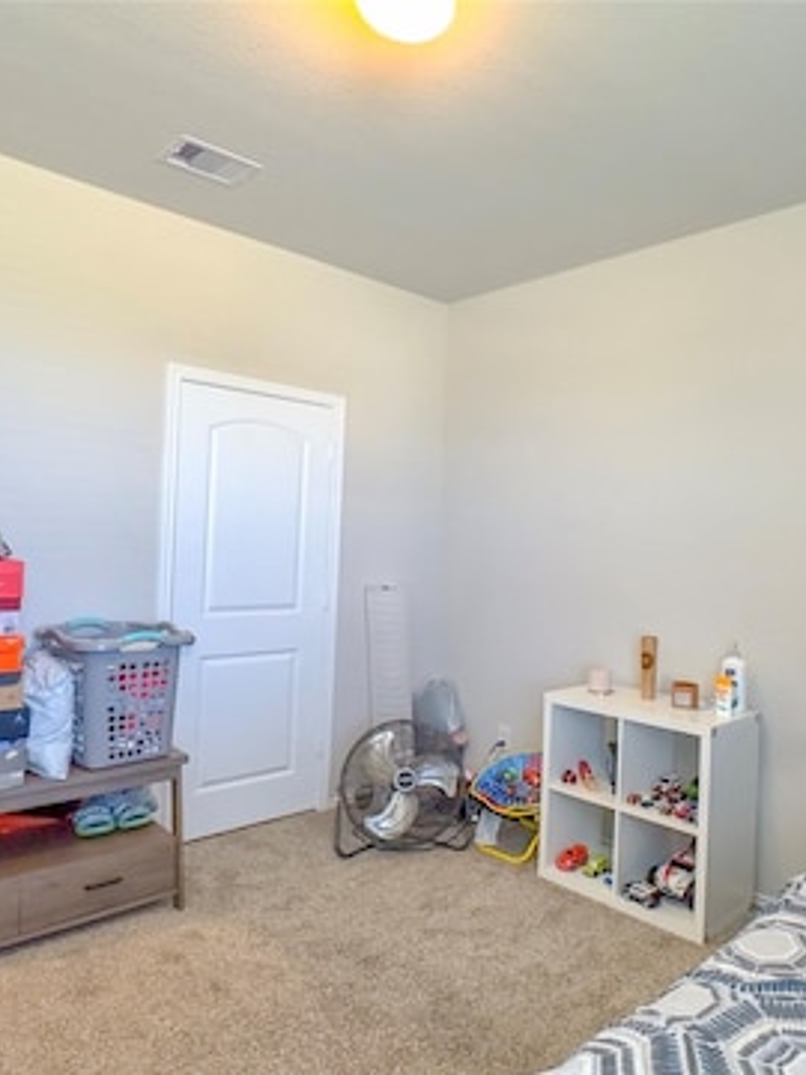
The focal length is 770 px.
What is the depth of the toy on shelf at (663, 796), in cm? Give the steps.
Opposite edges: (627, 795), (699, 808)
Actual size ≈ 27.6 cm
Apparent size = √((699 - 627)² + (808 - 795)²) = 73 px
Distance = focal length × actual size / apparent size = 770 × 27.6 / 73 = 291.1 cm
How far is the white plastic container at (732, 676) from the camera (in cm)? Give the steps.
Opposite edges: (732, 645), (732, 716)
Actual size ≈ 26.7 cm
Apparent size = 716 - 645 = 71 px
Distance = focal length × actual size / apparent size = 770 × 26.7 / 71 = 289.6 cm
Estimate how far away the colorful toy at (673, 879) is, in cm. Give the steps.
Opposite edges: (687, 845), (687, 906)
Actual size ≈ 22.1 cm
Apparent size = 906 - 845 = 61 px
Distance = focal length × actual size / apparent size = 770 × 22.1 / 61 = 279.0 cm
